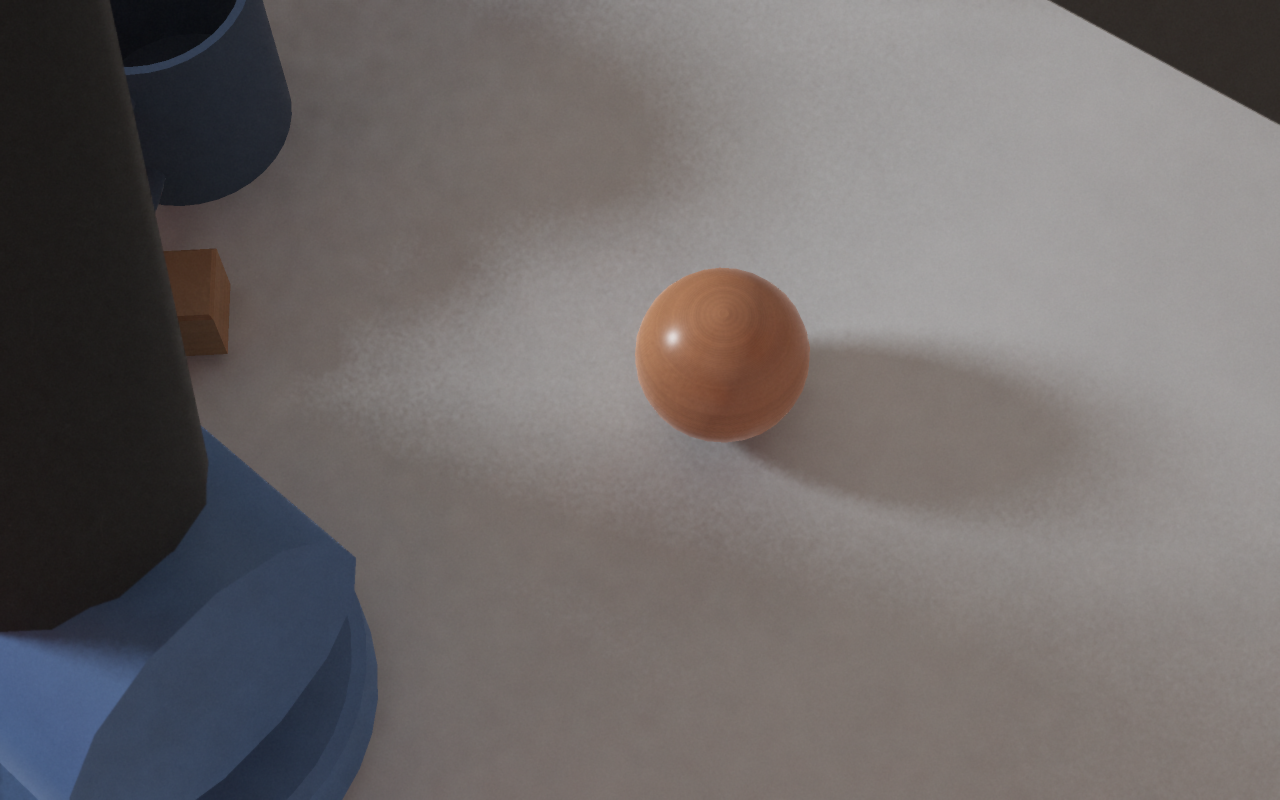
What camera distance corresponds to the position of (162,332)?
455mm

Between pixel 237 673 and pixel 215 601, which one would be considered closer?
pixel 215 601

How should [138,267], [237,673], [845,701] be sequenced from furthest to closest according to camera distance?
[845,701]
[237,673]
[138,267]

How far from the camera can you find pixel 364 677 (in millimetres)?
634

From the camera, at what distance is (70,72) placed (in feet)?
1.210

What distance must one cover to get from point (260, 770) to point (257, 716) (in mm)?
48

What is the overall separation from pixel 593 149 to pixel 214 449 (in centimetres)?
24.7

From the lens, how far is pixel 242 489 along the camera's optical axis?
0.538 meters

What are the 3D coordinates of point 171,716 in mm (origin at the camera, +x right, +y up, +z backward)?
(-118, -80, -530)

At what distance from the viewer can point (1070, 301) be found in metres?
0.722

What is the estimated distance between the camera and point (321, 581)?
21.77 inches

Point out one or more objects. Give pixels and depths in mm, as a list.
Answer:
- mug (202, 94): 693 mm

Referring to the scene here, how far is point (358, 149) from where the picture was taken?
75.4 cm

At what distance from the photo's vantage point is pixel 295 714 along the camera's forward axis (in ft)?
2.051

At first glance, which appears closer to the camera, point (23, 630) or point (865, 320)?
point (23, 630)

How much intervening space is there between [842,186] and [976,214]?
48 mm

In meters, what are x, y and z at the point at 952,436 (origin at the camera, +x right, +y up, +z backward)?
(0.104, -0.012, -0.701)

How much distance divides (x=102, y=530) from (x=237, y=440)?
0.746 ft
